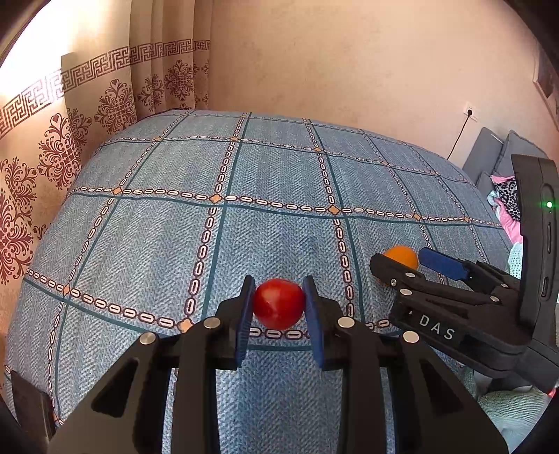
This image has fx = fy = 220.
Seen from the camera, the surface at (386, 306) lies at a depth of 16.2 centimeters.
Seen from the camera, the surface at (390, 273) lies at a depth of 13.4 centimeters.
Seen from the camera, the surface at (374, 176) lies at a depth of 28.7 centimeters.
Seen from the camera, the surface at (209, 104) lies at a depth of 90.7 centimeters.
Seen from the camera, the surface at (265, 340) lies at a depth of 13.4 centimeters.
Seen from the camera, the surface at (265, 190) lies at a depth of 23.0 centimeters.
